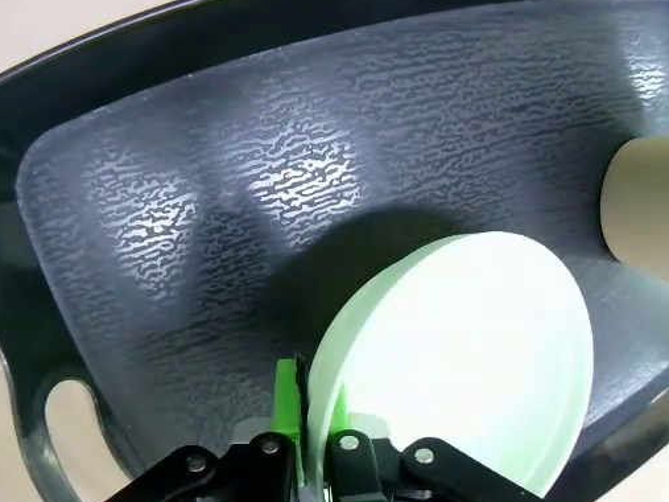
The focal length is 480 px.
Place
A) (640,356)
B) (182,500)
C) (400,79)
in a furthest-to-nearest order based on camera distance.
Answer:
1. (640,356)
2. (400,79)
3. (182,500)

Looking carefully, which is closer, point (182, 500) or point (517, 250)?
point (182, 500)

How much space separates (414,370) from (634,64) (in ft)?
0.618

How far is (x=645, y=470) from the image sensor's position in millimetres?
289

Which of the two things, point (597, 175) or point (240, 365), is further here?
point (597, 175)

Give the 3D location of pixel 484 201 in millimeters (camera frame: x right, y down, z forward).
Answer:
(61, -20, 189)

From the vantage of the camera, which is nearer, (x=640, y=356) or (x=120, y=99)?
(x=120, y=99)

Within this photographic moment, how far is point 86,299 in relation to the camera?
0.155 meters

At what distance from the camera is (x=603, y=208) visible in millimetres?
205

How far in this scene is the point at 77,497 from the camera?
0.142m

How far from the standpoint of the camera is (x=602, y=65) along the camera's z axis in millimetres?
193

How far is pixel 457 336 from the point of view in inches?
6.78

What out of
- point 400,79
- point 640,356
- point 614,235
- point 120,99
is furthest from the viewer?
point 640,356

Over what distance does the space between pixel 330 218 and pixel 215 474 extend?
0.333ft

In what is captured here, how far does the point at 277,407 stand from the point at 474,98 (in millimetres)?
137

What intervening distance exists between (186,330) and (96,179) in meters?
0.063

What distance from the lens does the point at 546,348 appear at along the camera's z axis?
17.7 cm

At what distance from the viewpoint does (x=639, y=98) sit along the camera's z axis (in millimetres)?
203

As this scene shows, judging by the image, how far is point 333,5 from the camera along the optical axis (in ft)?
0.479

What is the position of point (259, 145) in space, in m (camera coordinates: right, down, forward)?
(-0.026, -0.036, 0.162)

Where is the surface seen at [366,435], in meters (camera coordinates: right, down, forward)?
(0.008, 0.047, 0.115)

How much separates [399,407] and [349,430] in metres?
0.064
